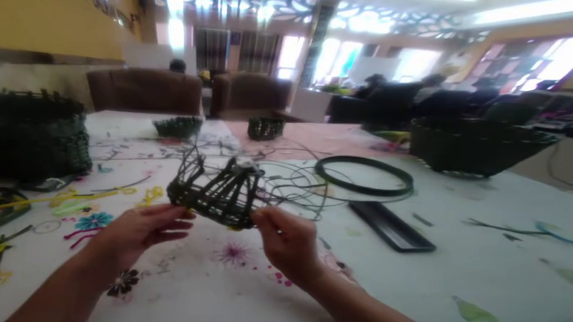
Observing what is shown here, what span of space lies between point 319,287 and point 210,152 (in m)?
0.616

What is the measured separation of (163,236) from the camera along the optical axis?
0.266m

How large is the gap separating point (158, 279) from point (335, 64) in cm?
680.0

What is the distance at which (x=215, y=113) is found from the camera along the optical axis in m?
1.688

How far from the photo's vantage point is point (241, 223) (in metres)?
0.262

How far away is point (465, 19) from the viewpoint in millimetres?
5942

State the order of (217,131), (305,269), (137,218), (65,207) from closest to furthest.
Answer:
(137,218)
(305,269)
(65,207)
(217,131)

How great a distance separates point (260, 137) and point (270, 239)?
30.29 inches

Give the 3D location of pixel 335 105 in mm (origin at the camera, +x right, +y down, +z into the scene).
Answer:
(656, -1085, 3801)

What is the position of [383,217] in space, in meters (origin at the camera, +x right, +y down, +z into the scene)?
(0.202, 0.167, 0.555)

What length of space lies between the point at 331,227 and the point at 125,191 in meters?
0.464

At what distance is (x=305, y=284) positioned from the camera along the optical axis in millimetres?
251

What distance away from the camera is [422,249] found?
469mm

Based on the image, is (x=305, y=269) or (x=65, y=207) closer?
(x=305, y=269)

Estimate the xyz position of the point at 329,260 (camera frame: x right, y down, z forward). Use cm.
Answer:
(6.6, 21.5, 37.6)

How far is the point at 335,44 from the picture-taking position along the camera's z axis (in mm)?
5806

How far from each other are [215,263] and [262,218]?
0.149 meters

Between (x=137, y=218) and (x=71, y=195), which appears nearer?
(x=137, y=218)

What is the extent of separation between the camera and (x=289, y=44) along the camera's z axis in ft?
17.573

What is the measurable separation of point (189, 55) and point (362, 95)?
2.902 metres

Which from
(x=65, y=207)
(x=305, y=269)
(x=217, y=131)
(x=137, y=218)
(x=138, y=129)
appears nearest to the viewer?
(x=137, y=218)

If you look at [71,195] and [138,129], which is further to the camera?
[138,129]

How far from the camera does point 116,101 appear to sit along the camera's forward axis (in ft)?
4.012
